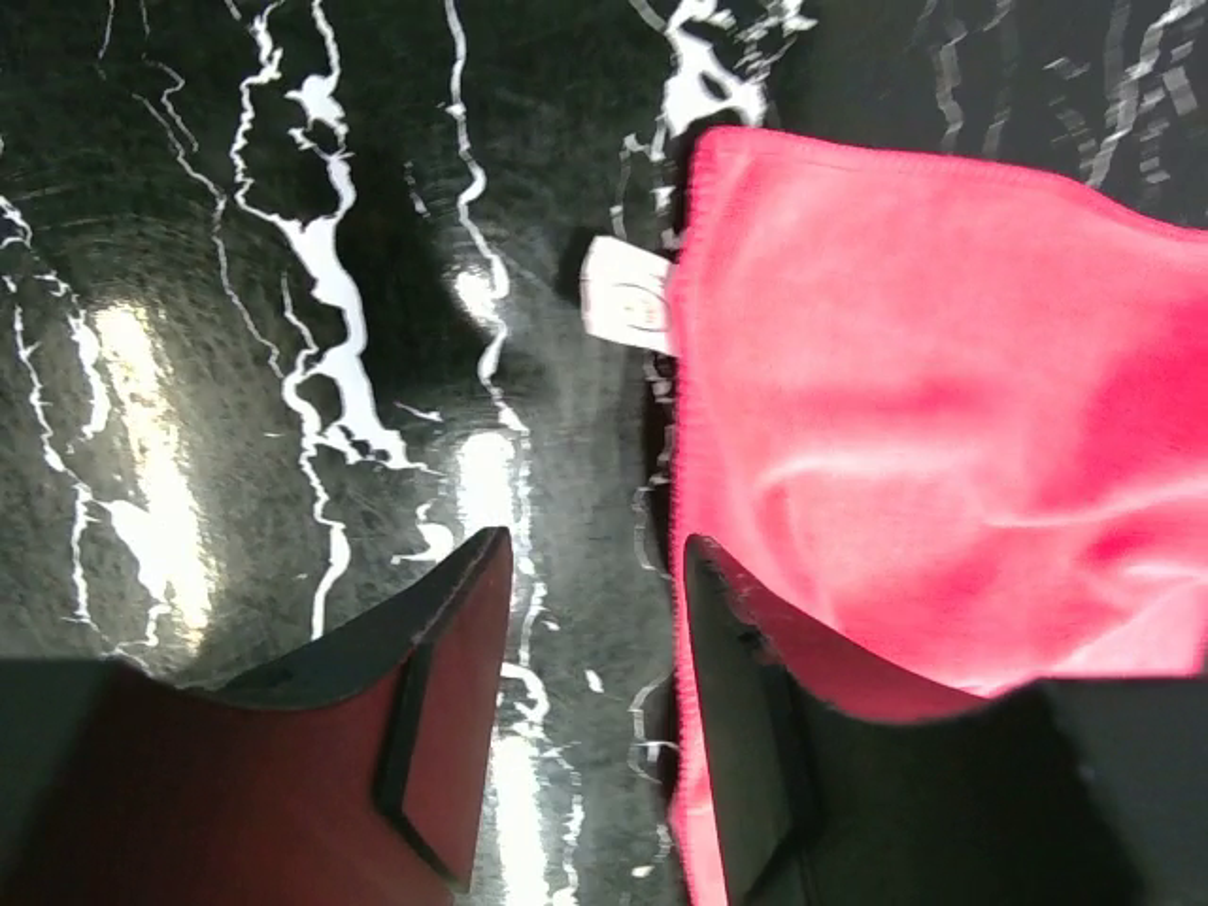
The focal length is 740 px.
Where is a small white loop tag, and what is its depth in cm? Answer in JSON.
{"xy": [623, 284], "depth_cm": 19.2}
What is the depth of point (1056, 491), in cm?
26.1
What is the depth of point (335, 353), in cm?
17.3
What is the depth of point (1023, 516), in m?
0.261
